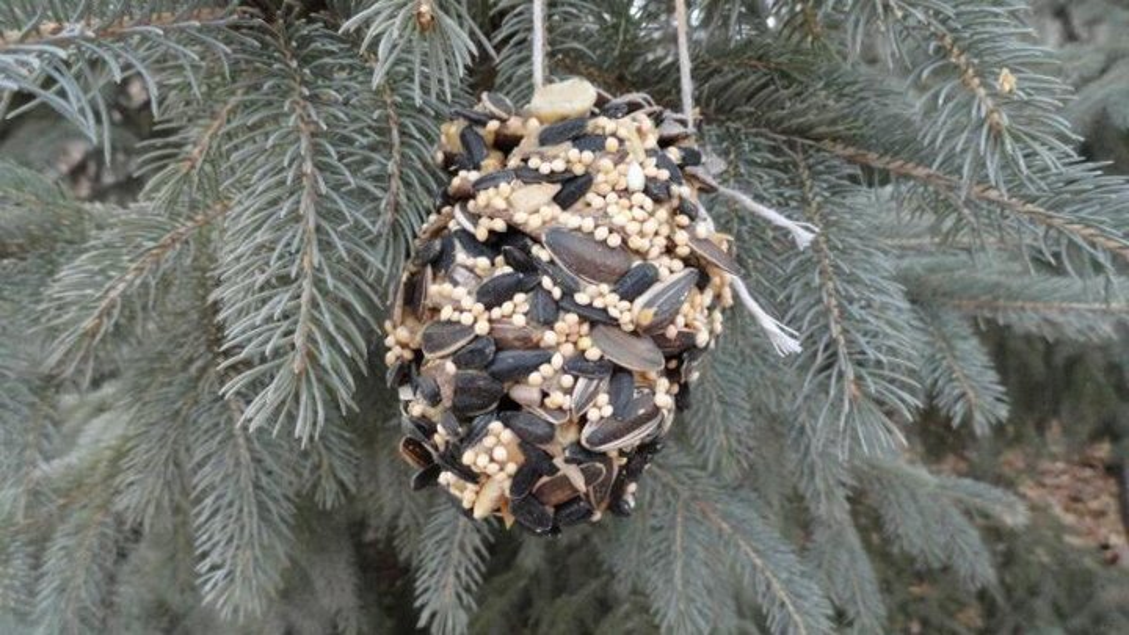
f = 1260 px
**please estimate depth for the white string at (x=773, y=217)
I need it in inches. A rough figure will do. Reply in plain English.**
From the viewpoint of this photo, the white string at (x=773, y=217) is 9 inches away.

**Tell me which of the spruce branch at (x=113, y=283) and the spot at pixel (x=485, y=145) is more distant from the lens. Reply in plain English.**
Ranking the spruce branch at (x=113, y=283) and the spot at pixel (x=485, y=145) by depth, the farther comes out as the spruce branch at (x=113, y=283).

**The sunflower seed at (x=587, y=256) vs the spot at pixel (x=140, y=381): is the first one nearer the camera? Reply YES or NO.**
YES

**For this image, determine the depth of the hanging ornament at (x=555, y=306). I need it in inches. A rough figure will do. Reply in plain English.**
Looking through the camera, the hanging ornament at (x=555, y=306) is about 9 inches away.

